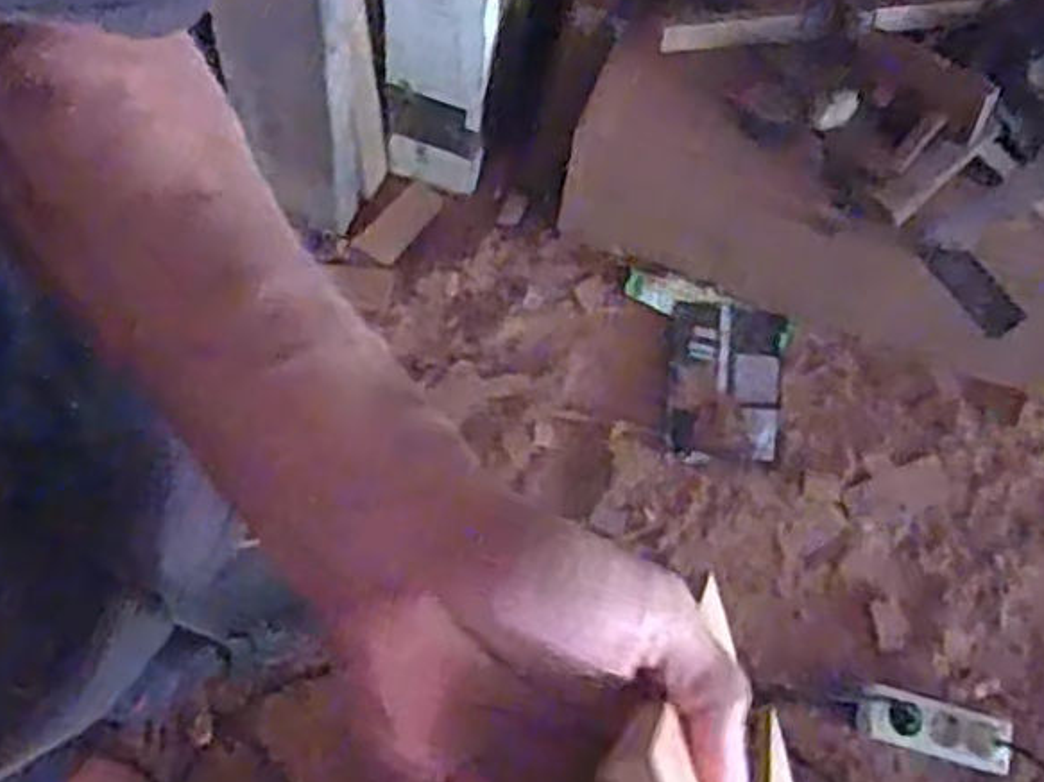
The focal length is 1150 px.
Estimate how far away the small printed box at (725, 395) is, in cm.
137.6
